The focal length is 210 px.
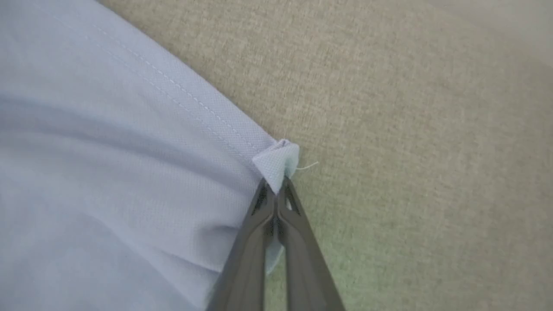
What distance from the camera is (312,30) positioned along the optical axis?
4.78 inches

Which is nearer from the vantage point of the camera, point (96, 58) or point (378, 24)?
point (96, 58)

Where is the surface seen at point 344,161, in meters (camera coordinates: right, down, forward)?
(0.038, 0.004, 0.116)

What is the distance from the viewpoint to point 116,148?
99 mm

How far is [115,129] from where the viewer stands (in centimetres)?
9.9

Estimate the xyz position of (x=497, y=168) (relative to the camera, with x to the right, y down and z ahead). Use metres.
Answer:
(0.145, 0.009, 0.131)

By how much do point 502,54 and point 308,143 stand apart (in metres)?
0.16

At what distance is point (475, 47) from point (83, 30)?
0.24m

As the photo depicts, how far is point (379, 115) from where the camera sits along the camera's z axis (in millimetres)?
122

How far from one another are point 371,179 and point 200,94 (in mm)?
100

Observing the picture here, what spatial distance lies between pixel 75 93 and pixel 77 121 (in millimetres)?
14

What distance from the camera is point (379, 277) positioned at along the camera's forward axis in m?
0.11

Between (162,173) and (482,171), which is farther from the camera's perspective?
(482,171)

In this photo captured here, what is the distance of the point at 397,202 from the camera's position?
0.12 m

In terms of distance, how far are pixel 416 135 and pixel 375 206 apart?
0.05 meters

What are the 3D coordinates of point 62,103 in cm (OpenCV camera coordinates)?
(-10.0, -2.4, 9.6)

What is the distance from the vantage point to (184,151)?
102 mm

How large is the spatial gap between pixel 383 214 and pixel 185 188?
0.10 meters

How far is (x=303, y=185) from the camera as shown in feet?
0.36

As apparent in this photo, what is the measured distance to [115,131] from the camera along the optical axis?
3.90 inches
